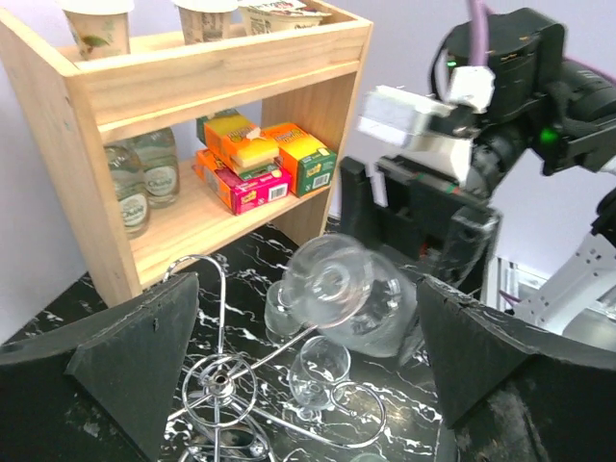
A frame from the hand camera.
Approach-axis distance from fingertips to the rack at (80, 105), please. Answer in mm. Reply in plain English.
=> Along the tool axis, the rack at (80, 105) sits beyond the tool tip by 193 millimeters.
Should you shift left or right to be lined up with the rack at (80, 105)? Reply in plain English.
=> The rack at (80, 105) is positioned to the gripper's left.
